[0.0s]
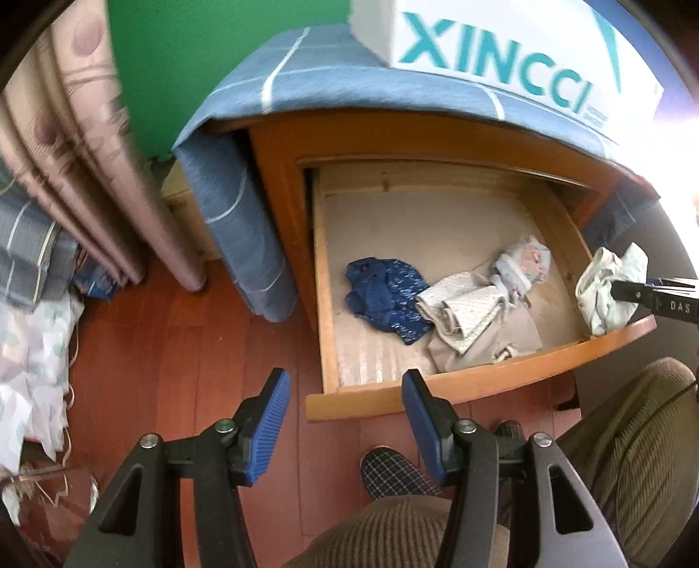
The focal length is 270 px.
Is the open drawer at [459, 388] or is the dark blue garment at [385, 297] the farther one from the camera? dark blue garment
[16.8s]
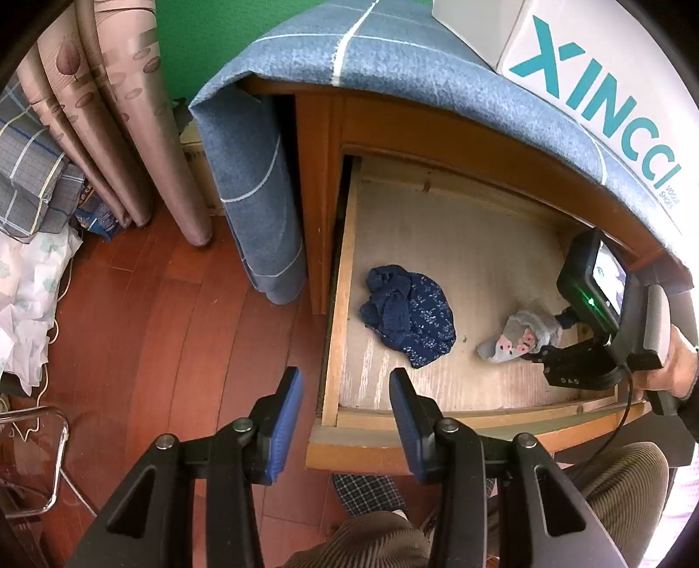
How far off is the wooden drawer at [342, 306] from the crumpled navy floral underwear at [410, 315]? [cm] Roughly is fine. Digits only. 8
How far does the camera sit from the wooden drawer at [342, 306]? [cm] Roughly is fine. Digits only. 20
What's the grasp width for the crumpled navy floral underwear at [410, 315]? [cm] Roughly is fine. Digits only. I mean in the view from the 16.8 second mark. 11
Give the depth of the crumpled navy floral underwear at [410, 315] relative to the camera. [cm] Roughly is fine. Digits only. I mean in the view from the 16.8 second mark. 24
